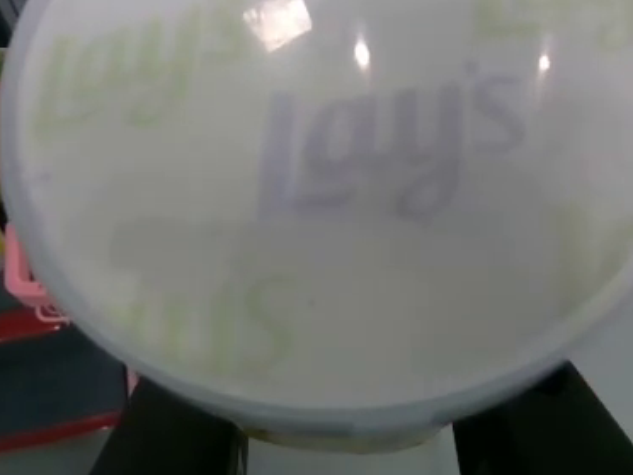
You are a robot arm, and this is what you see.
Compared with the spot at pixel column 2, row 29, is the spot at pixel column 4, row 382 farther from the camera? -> yep
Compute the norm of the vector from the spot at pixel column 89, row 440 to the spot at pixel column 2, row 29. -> 76.1 cm
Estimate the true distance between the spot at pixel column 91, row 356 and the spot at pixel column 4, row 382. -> 16.0 cm
